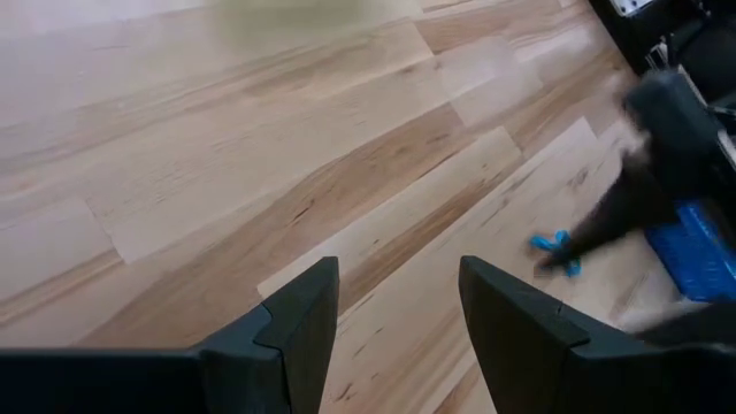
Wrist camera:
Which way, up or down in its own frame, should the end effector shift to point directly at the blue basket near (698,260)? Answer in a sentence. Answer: It's down.
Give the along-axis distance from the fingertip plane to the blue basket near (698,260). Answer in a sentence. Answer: The blue basket is 0.258 m ahead.
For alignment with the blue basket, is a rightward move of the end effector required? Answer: yes
